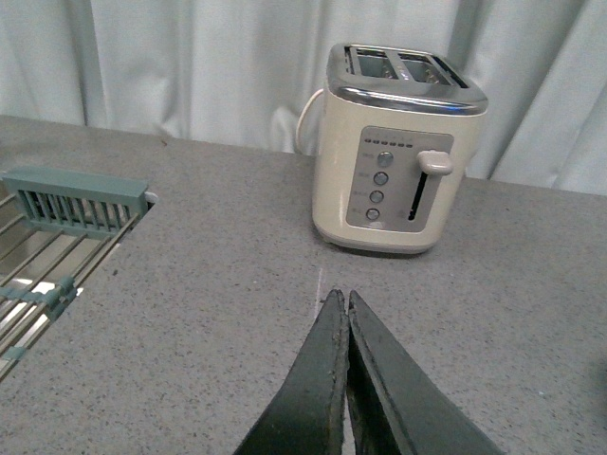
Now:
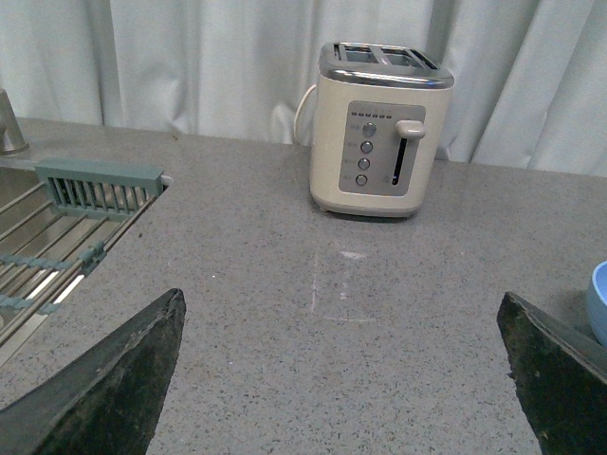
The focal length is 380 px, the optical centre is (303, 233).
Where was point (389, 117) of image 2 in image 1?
[409, 146]
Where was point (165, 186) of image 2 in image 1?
[150, 203]
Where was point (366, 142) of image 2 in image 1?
[380, 173]
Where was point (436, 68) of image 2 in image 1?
[466, 86]
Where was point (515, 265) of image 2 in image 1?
[547, 319]
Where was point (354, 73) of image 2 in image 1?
[369, 93]
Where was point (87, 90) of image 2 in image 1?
[67, 87]
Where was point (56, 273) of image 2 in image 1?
[23, 305]
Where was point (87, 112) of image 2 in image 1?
[68, 110]
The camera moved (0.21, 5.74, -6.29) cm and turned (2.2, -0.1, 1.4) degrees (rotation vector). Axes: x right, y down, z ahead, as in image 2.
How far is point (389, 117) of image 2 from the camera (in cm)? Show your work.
In image 1: (409, 146)
Lens distortion: small
Corrected for the turn = (409, 146) rotated by (-2.2, 0.1, -1.4) degrees = (407, 159)
Disparity in y = 159 - 117 = 42 px
Pixels from centre = 159 - 233 = -74 px
Depth = (focal length * move down - pixels from centre * move ahead) / disparity = (380 * 5.74 - (-74) * (-6.29)) / 42 = (2181.2 - 465.46) / 42 = 1715.74 / 42 = 40.9 cm
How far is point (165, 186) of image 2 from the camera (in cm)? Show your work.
In image 1: (150, 203)
Lens distortion: small
Corrected for the turn = (150, 203) rotated by (-2.2, 0.1, -1.4) degrees = (151, 221)
Disparity in y = 221 - 186 = 35 px
Pixels from centre = 221 - 233 = -12 px
Depth = (focal length * move down - pixels from centre * move ahead) / disparity = (380 * 5.74 - (-12) * (-6.29)) / 35 = (2181.2 - 75.48) / 35 = 2105.72 / 35 = 60.2 cm
